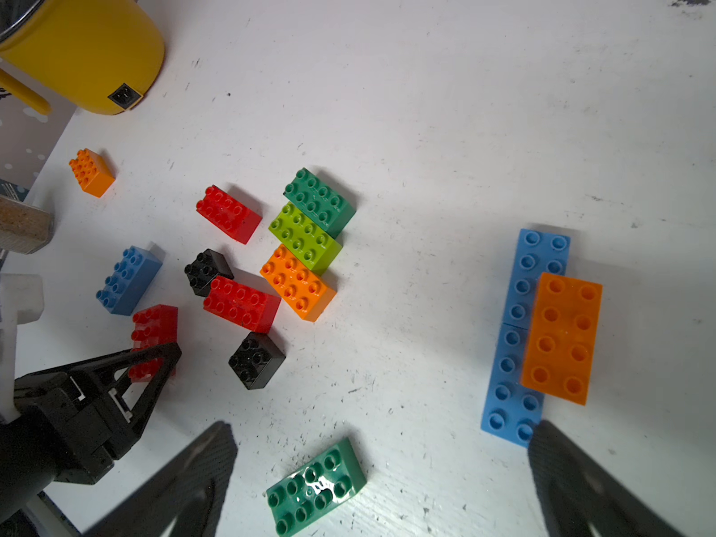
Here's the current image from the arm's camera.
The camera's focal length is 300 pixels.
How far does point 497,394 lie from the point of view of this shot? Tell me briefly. Depth: 18.3 centimeters.
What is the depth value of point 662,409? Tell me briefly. Around 16.5 centimeters.
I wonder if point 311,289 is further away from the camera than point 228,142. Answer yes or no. no
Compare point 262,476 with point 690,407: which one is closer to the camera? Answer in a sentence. Point 690,407 is closest.
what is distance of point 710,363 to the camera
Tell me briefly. Somewhere near 16.2 centimeters.
